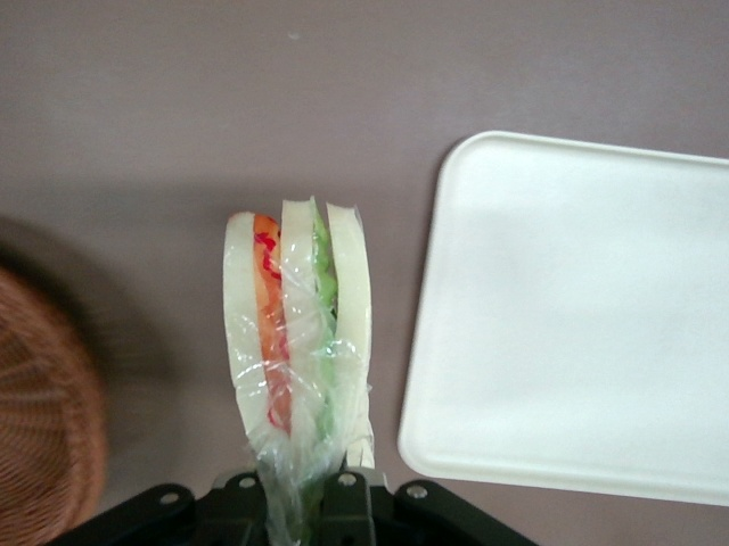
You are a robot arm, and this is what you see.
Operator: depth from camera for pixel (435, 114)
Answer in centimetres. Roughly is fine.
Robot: 29cm.
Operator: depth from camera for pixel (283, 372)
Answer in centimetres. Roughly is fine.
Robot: 13cm.
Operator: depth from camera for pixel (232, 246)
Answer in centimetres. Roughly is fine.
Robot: 14cm.
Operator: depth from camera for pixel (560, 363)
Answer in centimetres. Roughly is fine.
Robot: 33cm.
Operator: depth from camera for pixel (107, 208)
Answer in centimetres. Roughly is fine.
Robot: 31cm.
